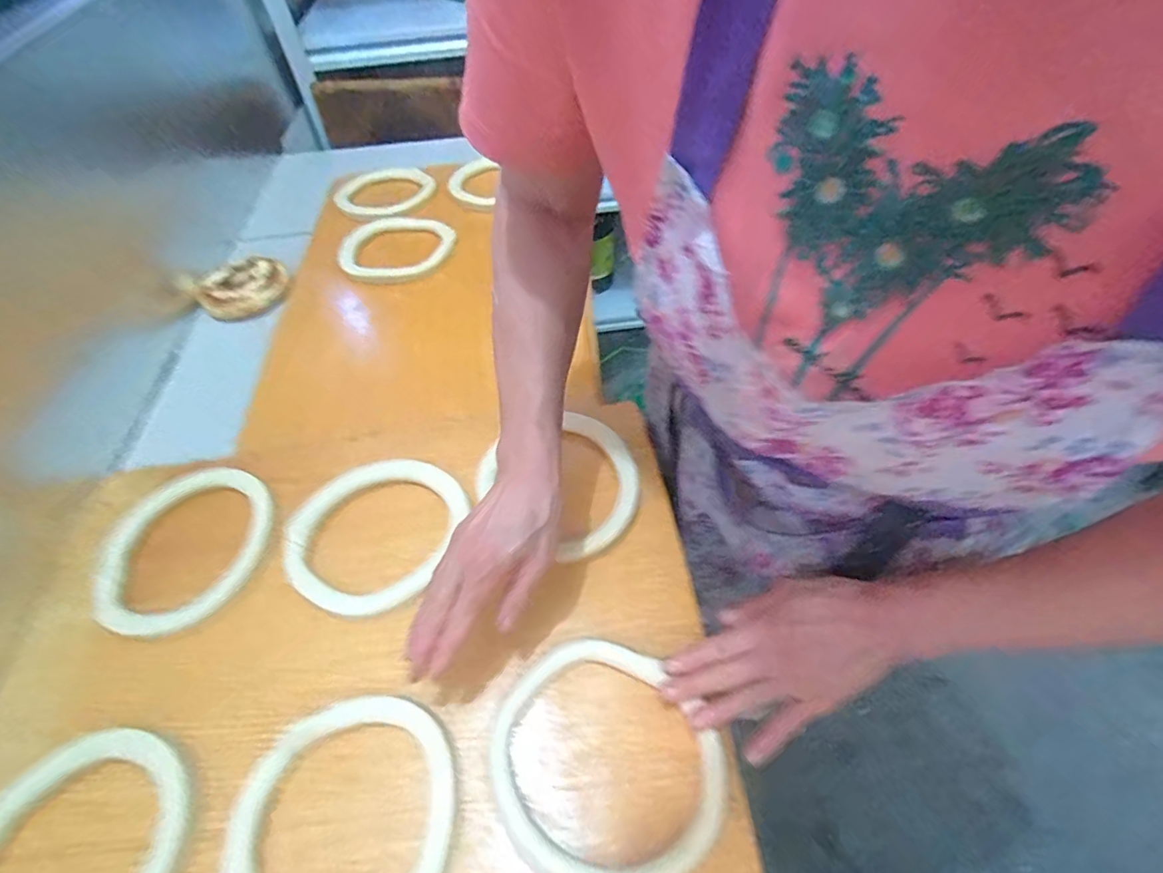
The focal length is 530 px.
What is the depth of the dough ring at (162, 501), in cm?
50.0
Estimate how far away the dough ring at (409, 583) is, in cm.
50.3
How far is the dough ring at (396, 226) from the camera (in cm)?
81.0
